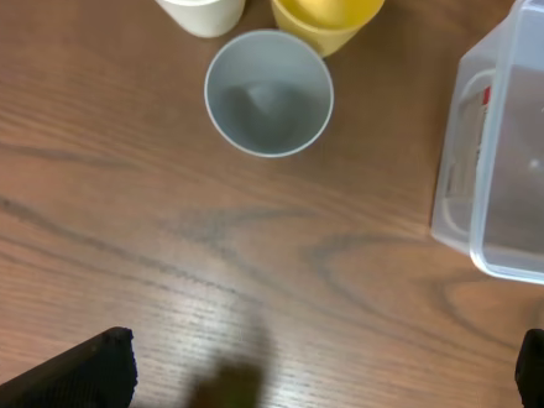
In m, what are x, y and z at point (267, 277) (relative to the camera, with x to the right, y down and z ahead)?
(-0.003, 0.061, 0.333)

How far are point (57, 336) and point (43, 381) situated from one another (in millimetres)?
301

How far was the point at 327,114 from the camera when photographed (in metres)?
0.25

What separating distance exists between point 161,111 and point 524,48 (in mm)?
293

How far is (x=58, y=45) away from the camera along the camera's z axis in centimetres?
32.4

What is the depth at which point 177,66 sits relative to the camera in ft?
1.07

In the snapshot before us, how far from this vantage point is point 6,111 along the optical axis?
0.33 meters

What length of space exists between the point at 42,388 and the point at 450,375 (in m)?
0.35

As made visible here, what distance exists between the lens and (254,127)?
32.7 cm

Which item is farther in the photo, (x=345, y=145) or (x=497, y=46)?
(x=345, y=145)

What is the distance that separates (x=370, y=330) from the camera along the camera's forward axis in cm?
33.6

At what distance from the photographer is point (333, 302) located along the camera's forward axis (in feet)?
1.10

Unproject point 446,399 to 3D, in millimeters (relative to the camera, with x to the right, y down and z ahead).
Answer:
(156, 176, 340)

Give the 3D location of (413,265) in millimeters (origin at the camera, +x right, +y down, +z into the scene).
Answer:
(122, 53, 334)

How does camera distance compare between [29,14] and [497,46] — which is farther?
[29,14]

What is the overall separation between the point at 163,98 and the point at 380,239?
20.8 centimetres

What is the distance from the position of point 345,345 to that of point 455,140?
195 millimetres

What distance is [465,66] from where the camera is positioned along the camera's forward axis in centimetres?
30.8

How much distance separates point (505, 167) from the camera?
33.0 cm

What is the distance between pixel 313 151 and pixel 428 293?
6.22 inches
